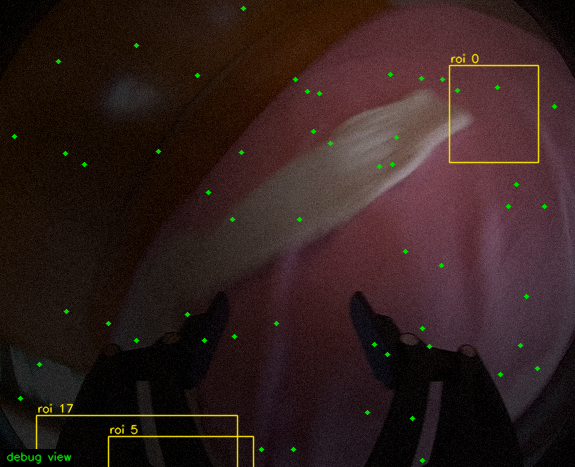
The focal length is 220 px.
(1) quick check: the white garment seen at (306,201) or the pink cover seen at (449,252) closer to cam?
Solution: the pink cover
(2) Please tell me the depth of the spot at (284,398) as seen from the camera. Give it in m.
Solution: about 0.132 m
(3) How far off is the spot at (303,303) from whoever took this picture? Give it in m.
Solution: about 0.159 m
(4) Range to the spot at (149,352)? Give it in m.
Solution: about 0.063 m
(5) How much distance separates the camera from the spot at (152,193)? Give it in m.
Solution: about 0.447 m
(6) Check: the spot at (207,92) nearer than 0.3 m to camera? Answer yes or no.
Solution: no
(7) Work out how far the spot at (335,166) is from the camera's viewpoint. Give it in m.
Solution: about 0.192 m
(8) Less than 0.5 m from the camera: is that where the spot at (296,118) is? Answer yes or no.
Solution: yes
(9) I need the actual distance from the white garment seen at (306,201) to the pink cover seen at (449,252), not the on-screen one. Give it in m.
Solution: about 0.131 m
